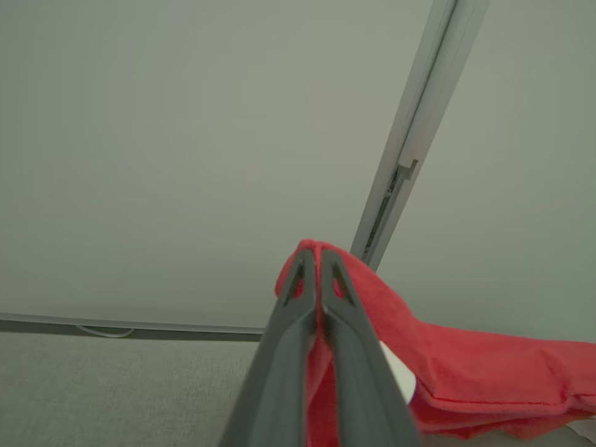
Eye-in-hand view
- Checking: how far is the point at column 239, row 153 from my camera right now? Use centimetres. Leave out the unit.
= 40.4
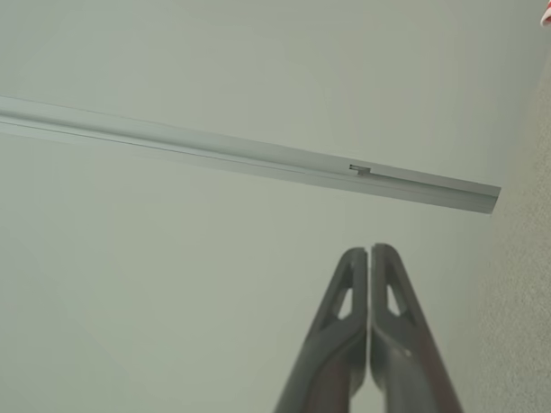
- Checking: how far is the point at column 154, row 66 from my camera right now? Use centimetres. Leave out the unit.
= 72.4
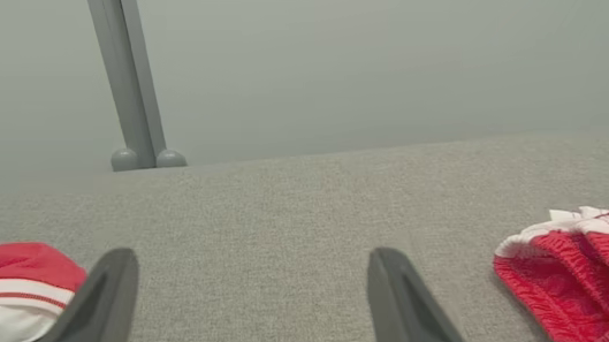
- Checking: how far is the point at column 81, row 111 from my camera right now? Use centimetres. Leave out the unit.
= 73.8
